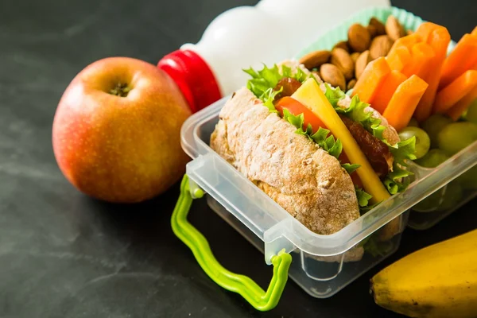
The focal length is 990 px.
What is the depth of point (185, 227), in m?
0.536
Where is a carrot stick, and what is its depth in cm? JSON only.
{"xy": [434, 72], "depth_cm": 52.8}
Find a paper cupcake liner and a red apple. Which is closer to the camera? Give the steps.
Paper cupcake liner: at (364, 21), depth ≈ 61.6 cm
Red apple: at (121, 130), depth ≈ 53.2 cm
Depths: 53.2 < 61.6
Closer to the camera: red apple
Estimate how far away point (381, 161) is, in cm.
48.6
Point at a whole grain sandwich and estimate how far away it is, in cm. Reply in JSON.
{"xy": [312, 148], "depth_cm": 48.1}
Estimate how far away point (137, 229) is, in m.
0.550
